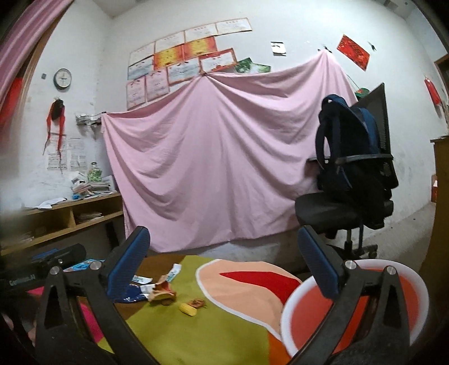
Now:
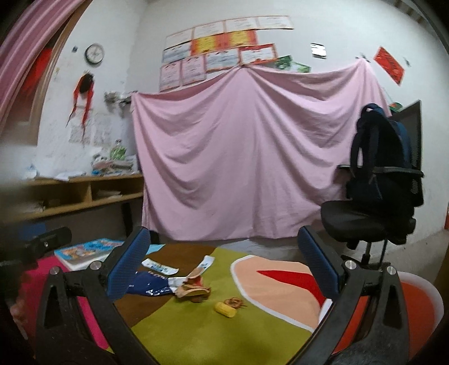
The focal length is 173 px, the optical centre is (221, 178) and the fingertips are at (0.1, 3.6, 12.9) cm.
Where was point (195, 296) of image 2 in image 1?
[164, 300]
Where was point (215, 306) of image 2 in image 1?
[179, 307]
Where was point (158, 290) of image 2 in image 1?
[134, 297]
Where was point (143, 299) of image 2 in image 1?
[123, 305]
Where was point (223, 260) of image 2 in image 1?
[190, 267]
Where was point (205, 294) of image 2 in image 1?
[171, 298]
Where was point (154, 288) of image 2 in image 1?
[131, 295]
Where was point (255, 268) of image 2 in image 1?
[218, 271]
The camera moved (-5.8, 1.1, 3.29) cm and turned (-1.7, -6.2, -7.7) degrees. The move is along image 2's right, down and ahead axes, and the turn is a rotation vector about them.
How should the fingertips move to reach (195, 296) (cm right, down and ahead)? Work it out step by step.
Match in image 1: (164, 300)
Lens distortion: too large to triangulate
Depth by eye: about 20.6 cm
Right of the camera: about -3.8 cm
Down from the camera: about 17.1 cm
From the fingertips = (right, down, depth) - fingertips = (-3.8, 17.1, 20.6) - (0.1, 3.6, 12.9) = (-3.9, 13.5, 7.7) cm
Between the fingers? no
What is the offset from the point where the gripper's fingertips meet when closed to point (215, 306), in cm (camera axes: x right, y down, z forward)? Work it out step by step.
Match in image 1: (179, 307)
Lens distortion: too large to triangulate
Depth by eye: about 18.5 cm
Right of the camera: about -0.8 cm
Down from the camera: about 17.1 cm
From the fingertips = (right, down, depth) - fingertips = (-0.8, 17.1, 18.5) - (0.1, 3.6, 12.9) = (-0.9, 13.5, 5.6) cm
Between the fingers? no
